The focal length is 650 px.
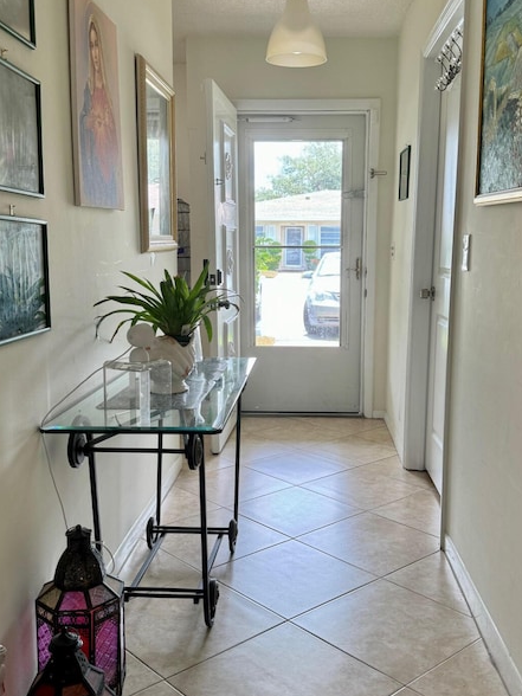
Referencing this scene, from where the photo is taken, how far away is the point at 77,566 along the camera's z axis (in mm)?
1590

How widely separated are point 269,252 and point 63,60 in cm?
265

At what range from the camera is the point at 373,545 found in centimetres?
261

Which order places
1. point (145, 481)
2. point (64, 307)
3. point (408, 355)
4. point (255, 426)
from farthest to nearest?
point (255, 426)
point (408, 355)
point (145, 481)
point (64, 307)

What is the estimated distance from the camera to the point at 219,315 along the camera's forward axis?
3500mm

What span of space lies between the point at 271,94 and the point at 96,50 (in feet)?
7.50

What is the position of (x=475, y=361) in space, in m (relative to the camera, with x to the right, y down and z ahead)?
(0.72, 0.05, 2.17)

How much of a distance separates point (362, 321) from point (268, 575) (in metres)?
2.39

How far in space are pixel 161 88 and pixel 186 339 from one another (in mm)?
1404

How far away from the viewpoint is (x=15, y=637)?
5.15ft

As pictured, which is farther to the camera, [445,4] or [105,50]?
[445,4]

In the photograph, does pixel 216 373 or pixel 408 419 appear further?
pixel 408 419

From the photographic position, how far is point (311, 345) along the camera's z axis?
14.9 ft

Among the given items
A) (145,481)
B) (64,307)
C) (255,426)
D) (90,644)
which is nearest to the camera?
(90,644)

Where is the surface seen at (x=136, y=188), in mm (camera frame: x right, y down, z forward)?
(-492, -633, 2604)

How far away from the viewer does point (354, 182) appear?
14.2 feet

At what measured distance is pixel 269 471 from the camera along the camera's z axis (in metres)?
3.44

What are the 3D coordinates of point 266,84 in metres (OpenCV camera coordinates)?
(0.04, -1.68, 4.16)

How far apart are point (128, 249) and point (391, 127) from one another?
2375 mm

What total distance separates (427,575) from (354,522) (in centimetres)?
51

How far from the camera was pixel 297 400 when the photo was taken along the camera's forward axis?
4.59 metres

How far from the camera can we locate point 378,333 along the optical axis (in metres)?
4.40
